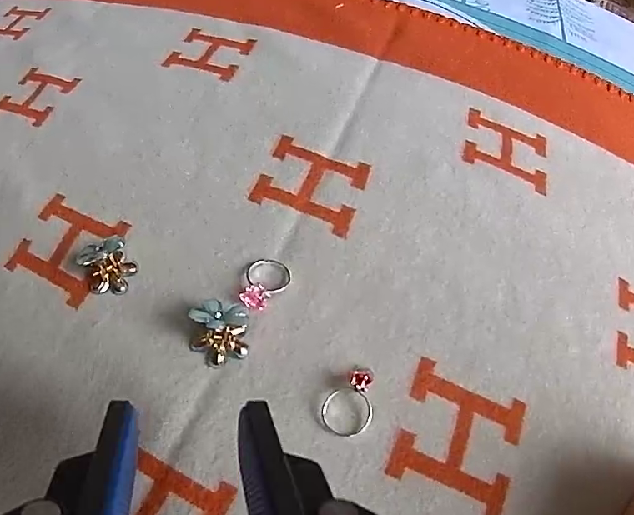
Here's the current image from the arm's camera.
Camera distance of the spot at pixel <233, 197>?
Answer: approximately 218 millimetres
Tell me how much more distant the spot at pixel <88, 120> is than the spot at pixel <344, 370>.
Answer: approximately 66 millimetres
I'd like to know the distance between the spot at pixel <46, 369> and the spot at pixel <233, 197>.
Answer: approximately 106 millimetres
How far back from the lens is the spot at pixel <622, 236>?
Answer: approximately 225 millimetres
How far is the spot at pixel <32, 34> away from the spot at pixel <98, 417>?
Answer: approximately 287 millimetres
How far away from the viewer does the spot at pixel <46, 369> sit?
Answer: approximately 167 millimetres
